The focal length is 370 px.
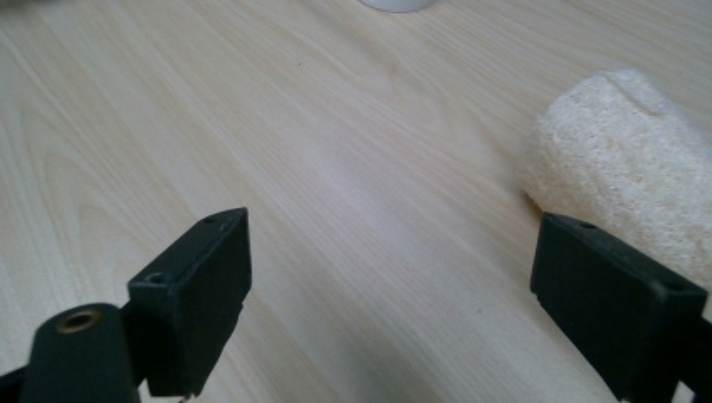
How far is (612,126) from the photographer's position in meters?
0.131

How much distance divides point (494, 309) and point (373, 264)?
0.179 ft

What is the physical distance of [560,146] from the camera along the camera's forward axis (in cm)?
13.8

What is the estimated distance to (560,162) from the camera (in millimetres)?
139

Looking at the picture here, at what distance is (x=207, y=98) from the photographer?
21.2 centimetres

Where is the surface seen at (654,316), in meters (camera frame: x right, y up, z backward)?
(0.051, -0.020, -0.062)

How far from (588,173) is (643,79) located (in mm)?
48

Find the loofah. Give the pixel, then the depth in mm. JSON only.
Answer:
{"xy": [623, 177], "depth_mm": 125}

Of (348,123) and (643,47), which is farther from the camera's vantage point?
(643,47)

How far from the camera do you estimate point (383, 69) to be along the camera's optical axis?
9.00 inches

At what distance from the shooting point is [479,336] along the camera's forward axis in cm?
14.8

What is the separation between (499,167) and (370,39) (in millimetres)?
123

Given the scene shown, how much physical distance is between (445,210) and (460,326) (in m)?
0.055

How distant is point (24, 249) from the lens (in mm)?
162

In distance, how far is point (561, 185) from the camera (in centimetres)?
14.0

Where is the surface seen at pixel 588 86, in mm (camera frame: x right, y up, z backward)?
(90, 44, -140)

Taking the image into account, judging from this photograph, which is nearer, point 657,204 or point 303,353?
point 657,204

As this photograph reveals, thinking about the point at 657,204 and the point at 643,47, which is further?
the point at 643,47
